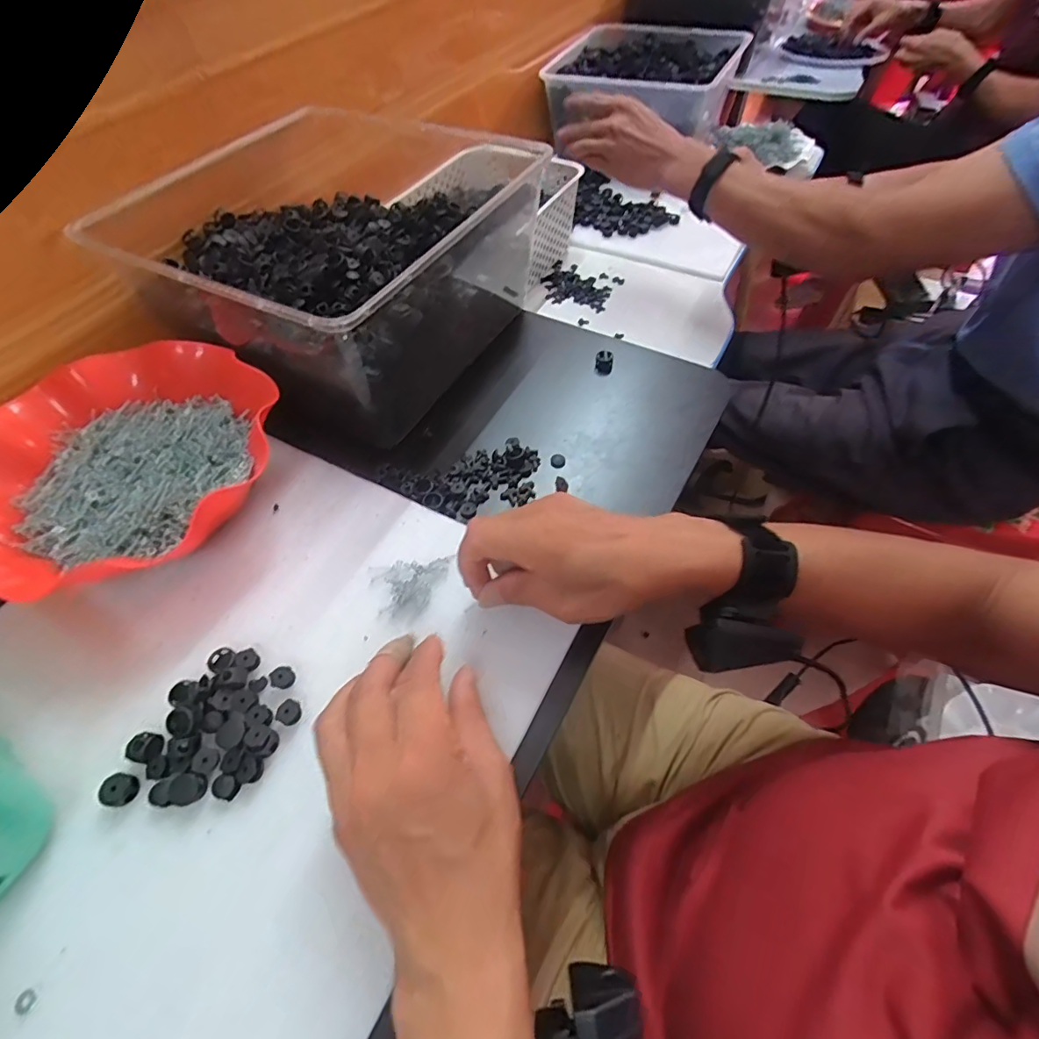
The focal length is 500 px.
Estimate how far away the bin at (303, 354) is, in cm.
47.5
